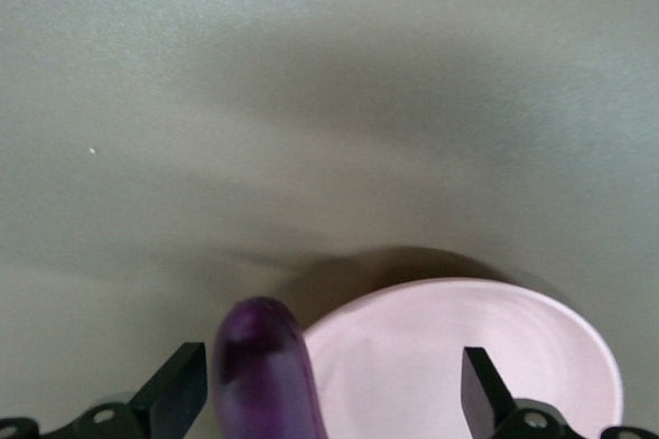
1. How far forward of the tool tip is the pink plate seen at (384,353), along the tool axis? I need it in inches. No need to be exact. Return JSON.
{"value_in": 2}
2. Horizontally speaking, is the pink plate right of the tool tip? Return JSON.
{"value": true}
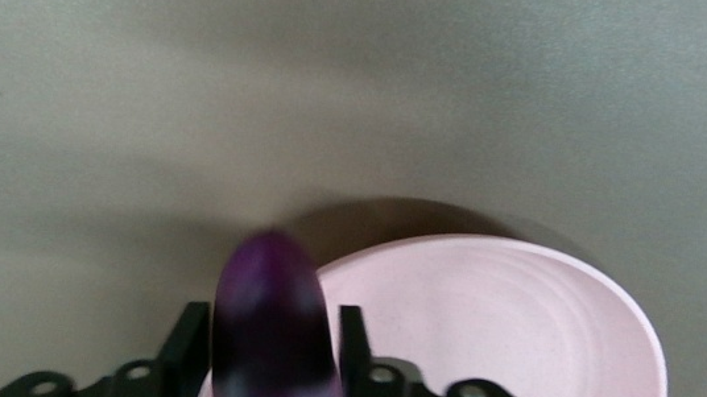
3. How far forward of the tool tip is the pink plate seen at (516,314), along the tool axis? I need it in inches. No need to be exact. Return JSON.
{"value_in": 2}
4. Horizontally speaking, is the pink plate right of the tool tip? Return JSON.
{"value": true}
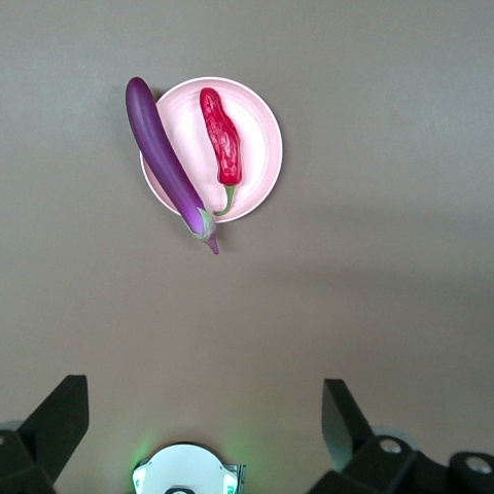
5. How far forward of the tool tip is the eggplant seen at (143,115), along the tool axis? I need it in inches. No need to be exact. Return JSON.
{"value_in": 14}
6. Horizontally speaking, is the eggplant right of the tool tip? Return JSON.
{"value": false}
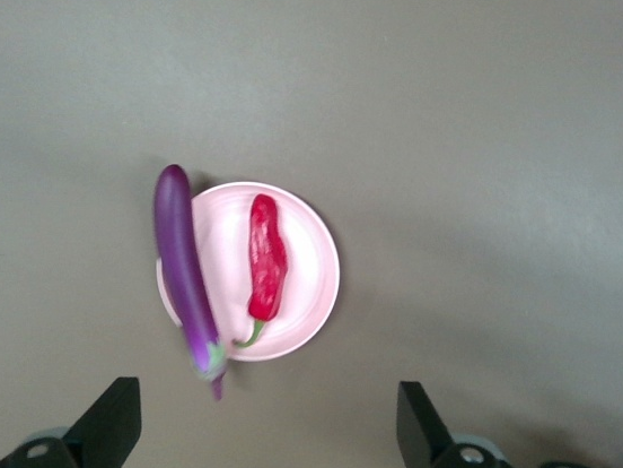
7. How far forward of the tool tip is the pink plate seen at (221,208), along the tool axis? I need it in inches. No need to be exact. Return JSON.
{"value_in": 13}
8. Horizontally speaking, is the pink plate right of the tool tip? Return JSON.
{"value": false}
